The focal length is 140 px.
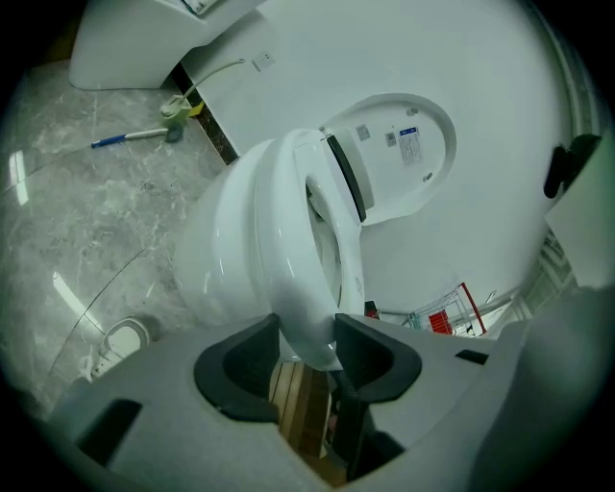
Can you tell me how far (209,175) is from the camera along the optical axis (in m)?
0.56

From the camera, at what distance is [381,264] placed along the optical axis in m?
0.87

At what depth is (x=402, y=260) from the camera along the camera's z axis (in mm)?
823

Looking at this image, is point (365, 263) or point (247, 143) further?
point (365, 263)

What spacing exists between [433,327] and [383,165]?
1.33 metres

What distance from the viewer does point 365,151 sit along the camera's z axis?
0.42 meters

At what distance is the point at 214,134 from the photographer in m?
0.56

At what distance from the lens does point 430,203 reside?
584 millimetres

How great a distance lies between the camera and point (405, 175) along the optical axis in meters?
0.47

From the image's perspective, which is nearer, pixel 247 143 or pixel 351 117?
pixel 351 117

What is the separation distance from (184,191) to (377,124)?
732 millimetres

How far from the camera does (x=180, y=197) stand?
42.0 centimetres

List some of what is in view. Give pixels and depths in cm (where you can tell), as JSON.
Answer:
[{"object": "white rounded lid", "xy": [395, 154], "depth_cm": 43.0}, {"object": "seat", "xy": [288, 250]}]

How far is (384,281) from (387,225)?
18.04 inches

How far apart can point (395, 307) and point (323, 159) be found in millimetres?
1309

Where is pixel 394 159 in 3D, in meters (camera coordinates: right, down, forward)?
(0.315, -0.308, 0.439)

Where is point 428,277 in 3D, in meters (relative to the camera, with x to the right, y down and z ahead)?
(0.866, 0.246, 0.858)

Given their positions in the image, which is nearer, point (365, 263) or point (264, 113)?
point (264, 113)
